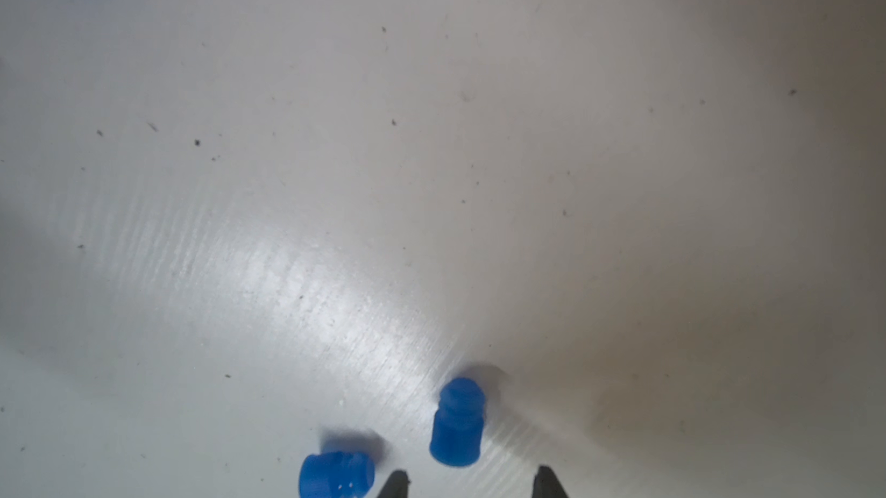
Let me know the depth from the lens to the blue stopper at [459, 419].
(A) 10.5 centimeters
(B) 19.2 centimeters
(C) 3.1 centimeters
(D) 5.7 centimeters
(A) 10.5 centimeters
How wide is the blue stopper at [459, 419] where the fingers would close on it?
1.5 centimeters
